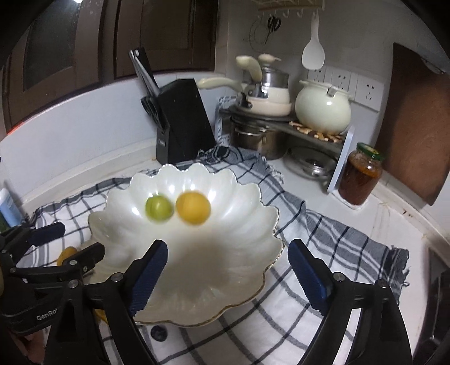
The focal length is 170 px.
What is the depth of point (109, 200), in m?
0.248
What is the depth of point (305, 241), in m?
0.270
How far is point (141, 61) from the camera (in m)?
0.243
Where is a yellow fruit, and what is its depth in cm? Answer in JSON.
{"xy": [193, 205], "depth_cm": 28.0}
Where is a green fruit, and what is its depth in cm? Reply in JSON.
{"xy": [158, 207], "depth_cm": 27.9}
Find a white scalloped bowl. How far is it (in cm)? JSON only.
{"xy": [219, 260], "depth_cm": 24.3}
